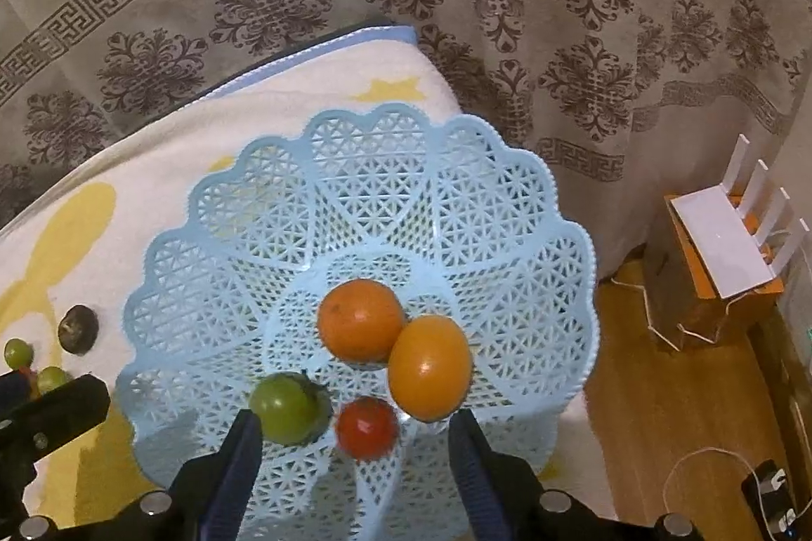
From the camera's view, which way should the small orange at pixel (432, 363) be slid if it is meant to get closer to the green tomato at pixel (287, 404) sideways: left or right?
=> Left
A point further along the ray from the small orange at pixel (432, 363) past the green tomato at pixel (287, 404) lies on which side of the green tomato at pixel (287, 404), left or right?
=> Left
